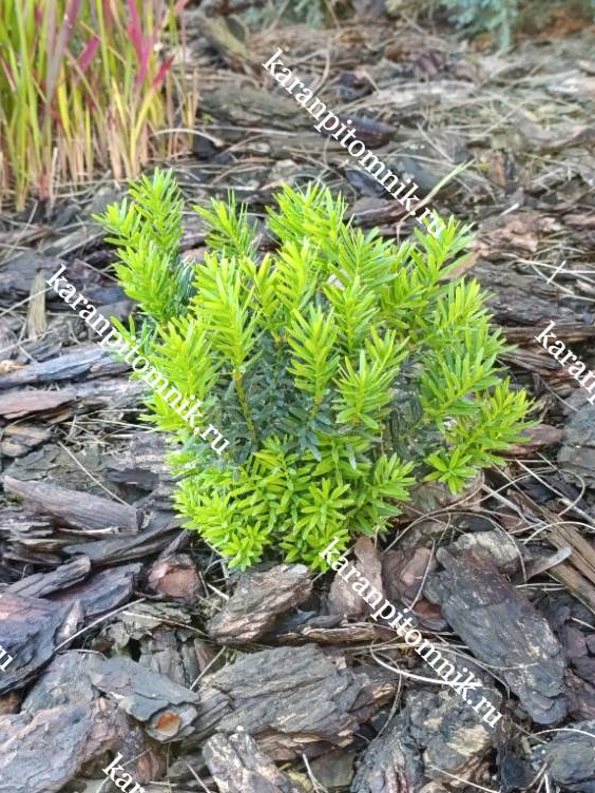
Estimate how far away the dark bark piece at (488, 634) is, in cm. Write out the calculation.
Endpoints: (438, 557), (566, 703)
Real size: about 11.5 cm
Size in pixels = sqrt((566 - 438)^2 + (703 - 557)^2) = 194 px
Focal length: about 910 px
Distance = focal length * real size / size in pixels = 910 * 11.5 / 194 = 53.9 cm
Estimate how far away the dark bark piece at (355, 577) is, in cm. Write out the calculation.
Endpoints: (374, 542), (330, 614)
Real size: about 5.1 cm
Size in pixels = sqrt((374 - 330)^2 + (614 - 542)^2) = 84 px
Distance = focal length * real size / size in pixels = 910 * 5.1 / 84 = 55.2 cm
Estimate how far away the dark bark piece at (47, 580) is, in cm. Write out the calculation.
Endpoints: (11, 592), (90, 560)
Real size: about 5.3 cm
Size in pixels = sqrt((90 - 11)^2 + (592 - 560)^2) = 85 px
Distance = focal length * real size / size in pixels = 910 * 5.3 / 85 = 56.7 cm
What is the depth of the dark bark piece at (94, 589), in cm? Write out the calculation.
Endpoints: (63, 603), (141, 563)
Real size: about 5.4 cm
Size in pixels = sqrt((141 - 63)^2 + (603 - 563)^2) = 88 px
Distance = focal length * real size / size in pixels = 910 * 5.4 / 88 = 55.8 cm
